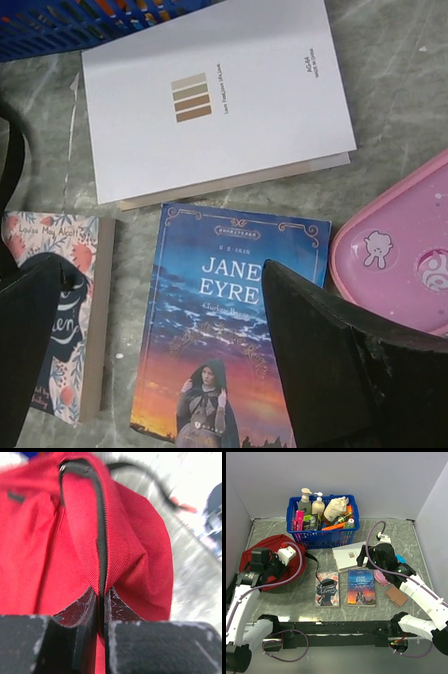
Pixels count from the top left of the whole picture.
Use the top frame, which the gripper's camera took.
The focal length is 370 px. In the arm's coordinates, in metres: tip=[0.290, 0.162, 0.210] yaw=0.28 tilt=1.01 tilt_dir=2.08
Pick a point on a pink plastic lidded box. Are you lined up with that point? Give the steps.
Pink plastic lidded box: pixel (409, 262)
Spot straight below the gripper: (238, 262)
Error right in the image ~ 0.124 m
Error up in the image ~ 0.001 m
Image right, in the arm's axes = (cos(yaw), sin(yaw)) = (cos(0.28), sin(0.28)) = (0.961, 0.276)
Image up, in the arm's axes = (-sin(yaw), cos(yaw)) = (-0.276, 0.961)
Move = error right * image right + error up * image up = 0.124 * (0.961, 0.276) + 0.001 * (-0.276, 0.961) = (0.119, 0.035) m
Goal = tip + move = (0.290, 0.162) + (0.119, 0.035) = (0.409, 0.197) m
Distance to move = sqrt(0.119**2 + 0.035**2) = 0.124 m
Lined up (within 0.02 m)? 0.124 >= 0.02, so no
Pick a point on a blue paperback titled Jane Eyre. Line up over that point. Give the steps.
Blue paperback titled Jane Eyre: pixel (241, 280)
Spot straight below the gripper: (238, 262)
Error right in the image ~ 0.002 m
Error up in the image ~ -0.014 m
Image right, in the arm's axes = (cos(yaw), sin(yaw)) = (cos(0.28), sin(0.28)) = (0.961, 0.276)
Image up, in the arm's axes = (-sin(yaw), cos(yaw)) = (-0.276, 0.961)
Move = error right * image right + error up * image up = 0.002 * (0.961, 0.276) + (-0.014) * (-0.276, 0.961) = (0.006, -0.013) m
Goal = tip + move = (0.290, 0.162) + (0.006, -0.013) = (0.296, 0.149) m
Distance to move = sqrt(0.006**2 + (-0.013)**2) = 0.014 m
Lined up before the move (within 0.02 m)? 0.014 < 0.02, so yes
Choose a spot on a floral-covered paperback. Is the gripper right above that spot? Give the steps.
Floral-covered paperback: pixel (54, 238)
Spot straight below the gripper: (238, 262)
Error right in the image ~ -0.186 m
Error up in the image ~ 0.023 m
Image right, in the arm's axes = (cos(yaw), sin(yaw)) = (cos(0.28), sin(0.28)) = (0.961, 0.276)
Image up, in the arm's axes = (-sin(yaw), cos(yaw)) = (-0.276, 0.961)
Move = error right * image right + error up * image up = -0.186 * (0.961, 0.276) + 0.023 * (-0.276, 0.961) = (-0.185, -0.029) m
Goal = tip + move = (0.290, 0.162) + (-0.185, -0.029) = (0.105, 0.133) m
Distance to move = sqrt((-0.185)**2 + (-0.029)**2) = 0.187 m
Lined up (within 0.02 m)? 0.187 >= 0.02, so no
